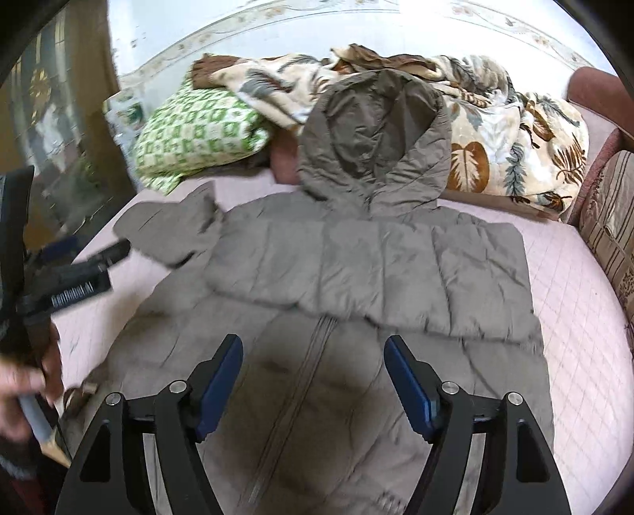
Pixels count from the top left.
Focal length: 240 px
<question>Let me know the depth of the surface at (347, 229). Use a full sentence.</question>
<answer>Along the camera's viewing axis, the surface at (347, 229) is 32.3 cm out.</answer>
<question>Can you see a grey-brown hooded puffer jacket?</question>
<answer>yes</answer>
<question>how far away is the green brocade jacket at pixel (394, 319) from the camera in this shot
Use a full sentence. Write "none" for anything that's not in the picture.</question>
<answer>none</answer>
<question>Find the depth of the surface at (268, 321). Use a full sentence.</question>
<answer>From where the picture was taken, the surface at (268, 321) is about 25.1 cm away.</answer>
